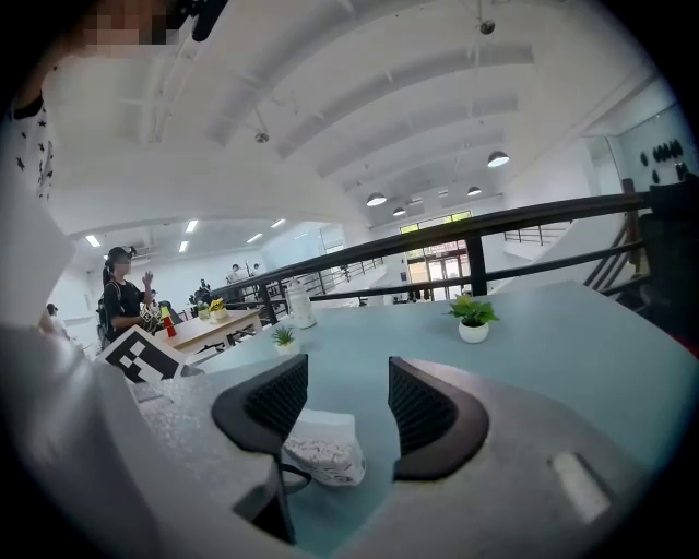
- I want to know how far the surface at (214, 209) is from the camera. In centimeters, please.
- 243.9 centimeters
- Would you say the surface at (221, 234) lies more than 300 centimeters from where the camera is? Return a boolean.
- true
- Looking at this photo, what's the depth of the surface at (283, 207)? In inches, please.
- 147.8 inches
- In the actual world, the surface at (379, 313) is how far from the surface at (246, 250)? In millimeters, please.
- 6984 millimeters
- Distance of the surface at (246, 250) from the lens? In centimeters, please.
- 610.4 centimeters
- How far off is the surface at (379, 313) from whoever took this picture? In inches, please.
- 23.1 inches
